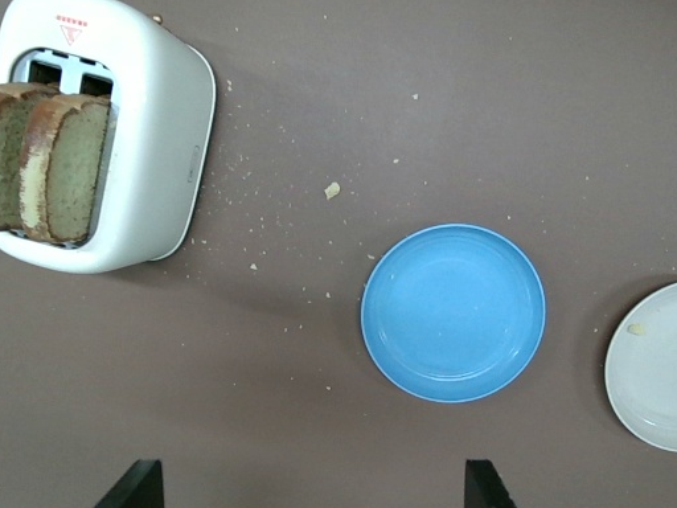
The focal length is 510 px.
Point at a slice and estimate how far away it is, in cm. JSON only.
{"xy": [66, 126], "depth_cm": 34.9}
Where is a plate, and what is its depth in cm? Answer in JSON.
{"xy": [454, 311], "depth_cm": 57.0}
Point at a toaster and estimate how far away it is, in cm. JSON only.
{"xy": [81, 40], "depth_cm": 38.7}
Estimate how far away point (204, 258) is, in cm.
57.5
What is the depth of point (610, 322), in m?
0.570
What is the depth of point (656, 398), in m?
0.568
